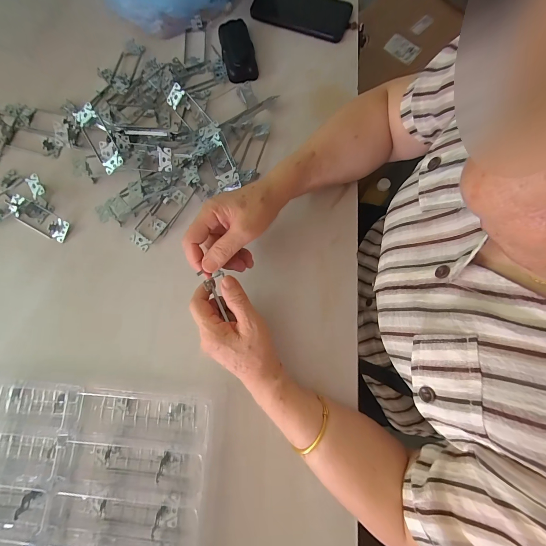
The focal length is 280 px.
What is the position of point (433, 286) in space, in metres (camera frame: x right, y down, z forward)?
(0.146, 0.013, 0.252)

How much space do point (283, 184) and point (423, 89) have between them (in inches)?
7.38

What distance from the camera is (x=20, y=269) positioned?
0.403 meters

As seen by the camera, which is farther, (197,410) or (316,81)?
(316,81)

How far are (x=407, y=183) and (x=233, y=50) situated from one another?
0.376m

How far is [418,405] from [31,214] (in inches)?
22.39

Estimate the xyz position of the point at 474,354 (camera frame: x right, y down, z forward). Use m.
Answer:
(0.151, 0.062, 0.207)

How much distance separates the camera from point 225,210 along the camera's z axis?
1.005ft

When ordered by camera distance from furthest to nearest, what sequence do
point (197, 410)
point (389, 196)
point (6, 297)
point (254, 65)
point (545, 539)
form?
point (389, 196), point (254, 65), point (6, 297), point (197, 410), point (545, 539)

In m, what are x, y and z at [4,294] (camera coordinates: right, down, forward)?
(-0.391, 0.032, 0.396)

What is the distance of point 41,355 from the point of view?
15.19 inches

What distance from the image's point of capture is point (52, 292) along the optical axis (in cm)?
40.4

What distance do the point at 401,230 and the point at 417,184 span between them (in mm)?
50

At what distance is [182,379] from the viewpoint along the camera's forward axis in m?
0.364

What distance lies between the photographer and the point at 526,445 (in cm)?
17.3

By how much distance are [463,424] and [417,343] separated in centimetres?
6.5

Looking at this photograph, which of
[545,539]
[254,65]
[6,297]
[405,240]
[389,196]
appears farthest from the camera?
[389,196]

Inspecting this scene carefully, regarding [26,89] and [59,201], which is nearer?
[59,201]

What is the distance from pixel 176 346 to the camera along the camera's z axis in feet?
1.262

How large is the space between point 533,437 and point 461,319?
0.082m

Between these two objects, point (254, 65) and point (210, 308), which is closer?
point (210, 308)

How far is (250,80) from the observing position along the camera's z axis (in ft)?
1.510

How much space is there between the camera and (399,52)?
88.7 cm
